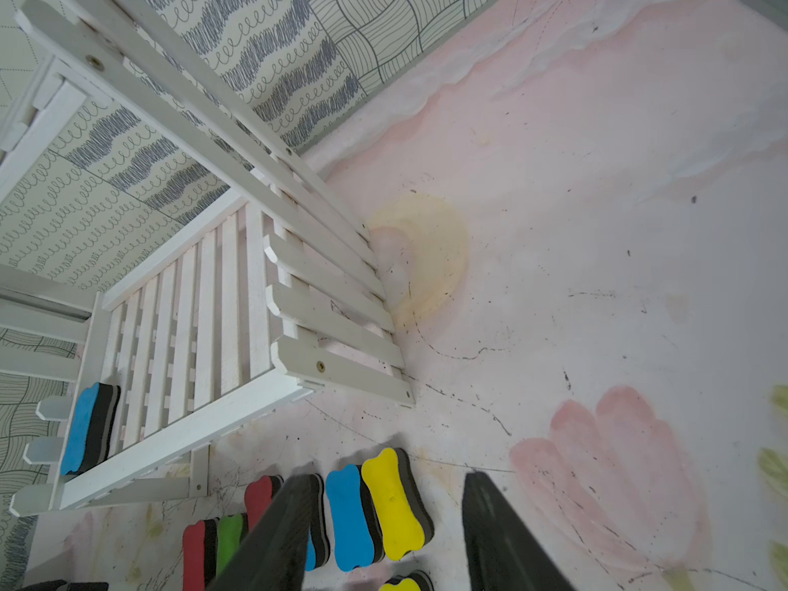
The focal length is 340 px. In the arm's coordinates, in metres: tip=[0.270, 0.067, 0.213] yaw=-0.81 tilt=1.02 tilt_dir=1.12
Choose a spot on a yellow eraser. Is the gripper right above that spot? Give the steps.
Yellow eraser: at (405, 526)
Going straight down, the gripper lands at: (520, 486)
Error right in the picture: about -0.084 m
Error up in the picture: about -0.028 m
Picture right, in the arm's axes = (cos(yaw), sin(yaw)) = (cos(-0.81), sin(-0.81)) = (0.689, -0.724)
Picture up, in the arm's axes = (-sin(yaw), cos(yaw)) = (0.724, 0.689)
Move = error right * picture right + error up * picture up = -0.084 * (0.689, -0.724) + (-0.028) * (0.724, 0.689) = (-0.078, 0.042) m
Target = tip + move = (0.270, 0.067) + (-0.078, 0.042) = (0.192, 0.109) m
Length of the move = sqrt((-0.078)^2 + 0.042^2) = 0.089 m
Lined up (within 0.02 m)? 0.089 >= 0.02, so no
